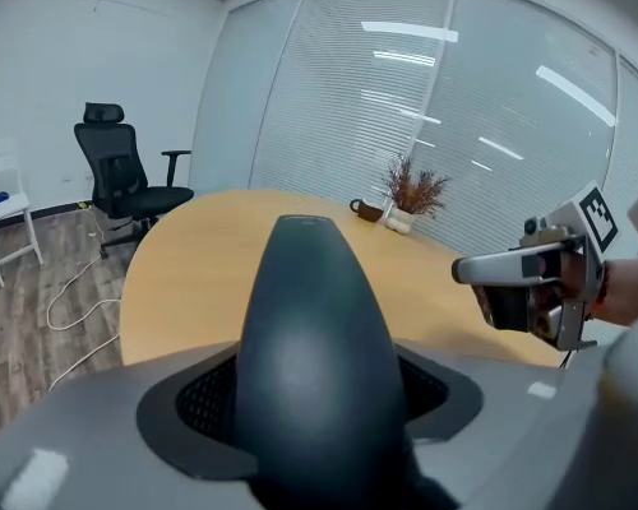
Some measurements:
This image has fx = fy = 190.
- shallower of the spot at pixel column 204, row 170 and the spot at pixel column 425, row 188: the spot at pixel column 425, row 188
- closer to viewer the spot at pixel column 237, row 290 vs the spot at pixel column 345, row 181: the spot at pixel column 237, row 290
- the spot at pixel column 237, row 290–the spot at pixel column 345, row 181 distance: 103.2 centimeters
